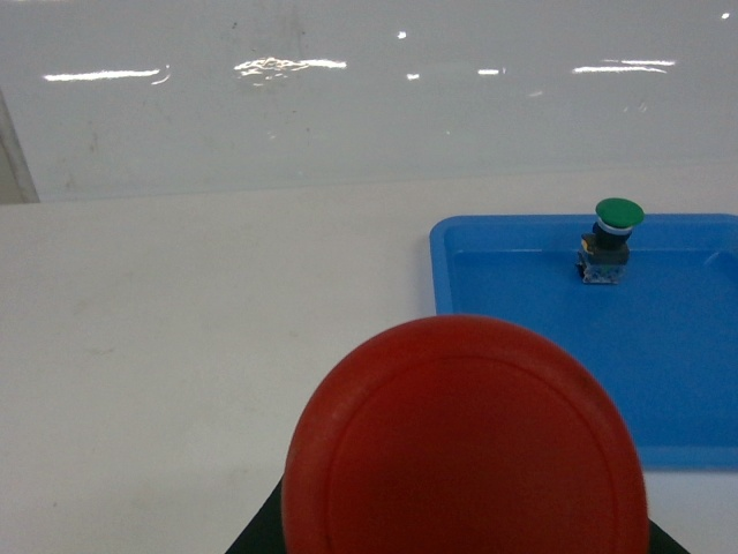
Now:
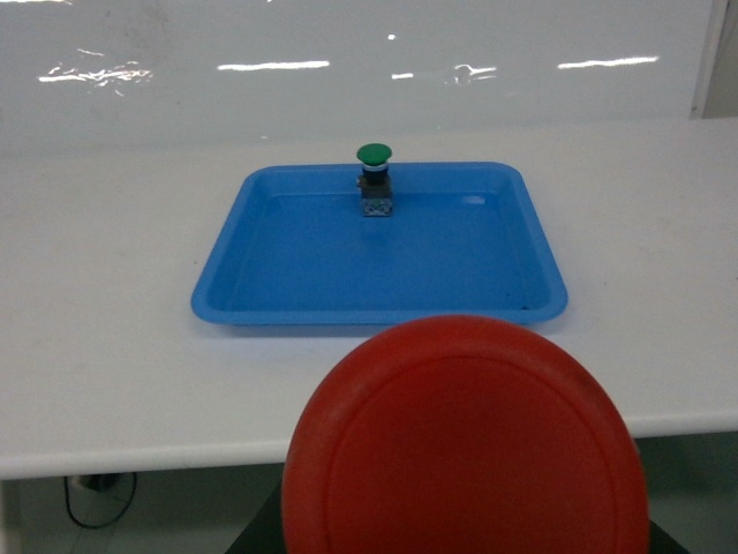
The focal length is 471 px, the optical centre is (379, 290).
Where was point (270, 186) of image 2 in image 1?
[458, 240]
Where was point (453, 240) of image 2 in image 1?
[716, 319]
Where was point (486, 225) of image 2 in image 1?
out of view
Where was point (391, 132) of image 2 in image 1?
[551, 163]
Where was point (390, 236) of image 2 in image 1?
[632, 312]
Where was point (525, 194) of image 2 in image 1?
out of view
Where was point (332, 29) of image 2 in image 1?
[501, 44]
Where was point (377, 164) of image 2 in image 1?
[624, 227]
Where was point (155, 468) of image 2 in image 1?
out of view
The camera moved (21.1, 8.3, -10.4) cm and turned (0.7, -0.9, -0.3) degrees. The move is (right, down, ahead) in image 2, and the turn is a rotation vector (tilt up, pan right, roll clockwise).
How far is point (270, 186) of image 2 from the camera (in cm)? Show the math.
Same point in image 1: (458, 240)
Lens distortion: small
Corrected for the turn = (458, 240) rotated by (-0.7, 0.9, 0.3) degrees = (466, 246)
Shift in x = 466 − 270 = 196 px
Pixels from centre = 466 − 379 = 87 px
Depth = (focal length × move right − pixels from centre × move ahead) / shift = (471 × 21.1 − 87 × (-10.4)) / 196 = (9938.1 − (-904.8)) / 196 = 10842.9 / 196 = 55.3 cm
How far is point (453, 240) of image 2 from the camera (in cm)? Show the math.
Same point in image 1: (716, 319)
Lens distortion: small
Corrected for the turn = (716, 319) rotated by (-0.7, 0.9, 0.3) degrees = (727, 327)
Shift in x = 727 − 453 = 274 px
Pixels from centre = 727 − 379 = 348 px
Depth = (focal length × move right − pixels from centre × move ahead) / shift = (471 × 21.1 − 348 × (-10.4)) / 274 = (9938.1 − (-3619.2)) / 274 = 13557.3 / 274 = 49.5 cm
